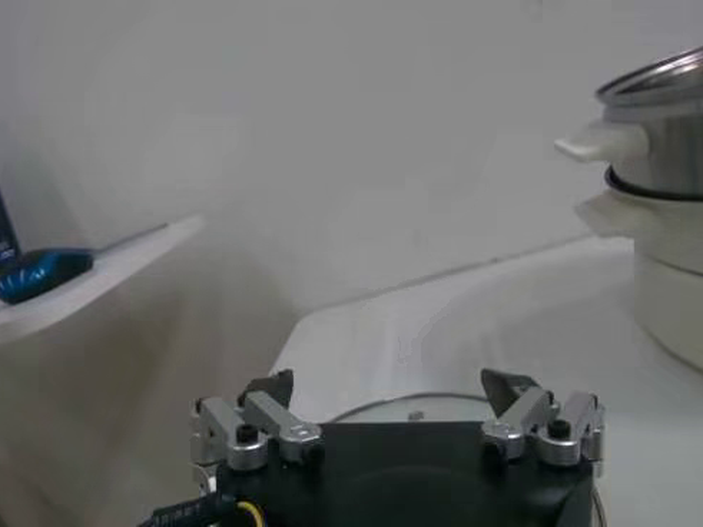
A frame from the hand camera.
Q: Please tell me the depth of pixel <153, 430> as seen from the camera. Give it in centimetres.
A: Approx. 90.6 centimetres
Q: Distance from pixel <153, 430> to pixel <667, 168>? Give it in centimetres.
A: Approx. 92.6 centimetres
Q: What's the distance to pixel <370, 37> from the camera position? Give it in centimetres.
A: Approx. 63.1 centimetres
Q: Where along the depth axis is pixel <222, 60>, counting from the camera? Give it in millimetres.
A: Approx. 667 millimetres
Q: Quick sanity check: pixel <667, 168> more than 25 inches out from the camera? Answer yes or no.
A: No
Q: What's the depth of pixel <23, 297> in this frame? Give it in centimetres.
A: Approx. 42.4 centimetres
